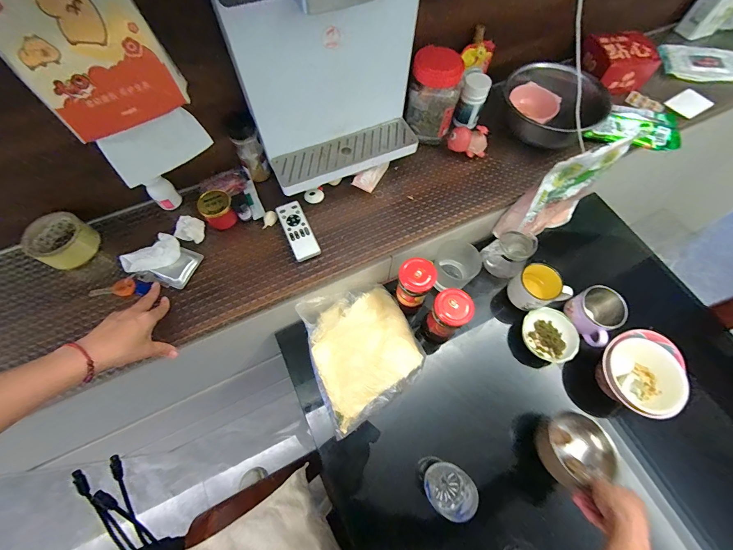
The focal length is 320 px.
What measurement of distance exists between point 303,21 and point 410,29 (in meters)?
0.17

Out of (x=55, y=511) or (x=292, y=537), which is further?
(x=55, y=511)

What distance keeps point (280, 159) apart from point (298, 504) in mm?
630

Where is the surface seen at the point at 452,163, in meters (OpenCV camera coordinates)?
(0.182, -0.234, 0.668)

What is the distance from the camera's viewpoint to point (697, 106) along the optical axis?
73.6 centimetres

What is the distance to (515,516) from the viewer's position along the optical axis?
0.62 meters

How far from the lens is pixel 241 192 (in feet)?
2.01

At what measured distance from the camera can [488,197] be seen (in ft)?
2.08

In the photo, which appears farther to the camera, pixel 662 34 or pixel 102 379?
pixel 662 34

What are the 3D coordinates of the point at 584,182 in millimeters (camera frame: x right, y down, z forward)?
(428, -182, 623)

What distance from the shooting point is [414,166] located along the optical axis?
0.66 metres

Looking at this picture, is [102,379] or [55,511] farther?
[55,511]

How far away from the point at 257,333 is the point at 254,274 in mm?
153

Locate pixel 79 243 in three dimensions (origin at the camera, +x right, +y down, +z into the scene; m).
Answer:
(-0.500, -0.055, 0.553)

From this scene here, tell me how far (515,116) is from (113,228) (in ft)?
2.84

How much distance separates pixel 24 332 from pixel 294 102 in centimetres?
56.7

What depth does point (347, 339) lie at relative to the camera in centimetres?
60.8

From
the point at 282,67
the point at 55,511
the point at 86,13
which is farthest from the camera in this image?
the point at 55,511

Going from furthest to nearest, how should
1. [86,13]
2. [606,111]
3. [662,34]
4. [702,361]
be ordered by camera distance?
[662,34] > [702,361] > [606,111] > [86,13]

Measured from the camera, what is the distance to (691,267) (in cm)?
164.6

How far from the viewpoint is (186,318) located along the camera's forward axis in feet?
1.69

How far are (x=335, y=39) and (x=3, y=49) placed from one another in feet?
1.19

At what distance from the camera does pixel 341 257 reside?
57.1 cm
